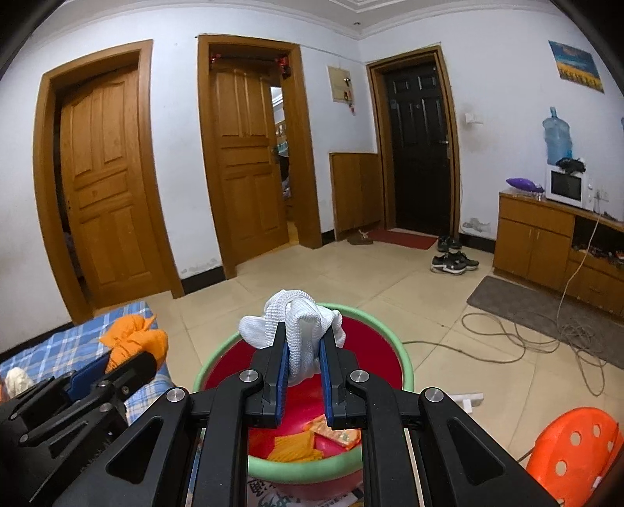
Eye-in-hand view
Which of the spot at pixel (203, 302) and the spot at pixel (226, 401) is at the front, depth-wise? the spot at pixel (226, 401)
Work out how far the spot at pixel (335, 68) is from the camera's viewpoint. 1.9 meters
Work out which of the spot at pixel (426, 90) and the spot at pixel (475, 397) is closer to the camera. the spot at pixel (475, 397)
What is the distance between the spot at pixel (226, 401) and the spot at pixel (475, 397), measured point to point? 0.9 meters
Which is the more faraway one, the spot at pixel (378, 352) or the spot at pixel (151, 291)? the spot at pixel (151, 291)
Please give distance of the spot at pixel (335, 68) from the spot at pixel (151, 291). 2.8 meters
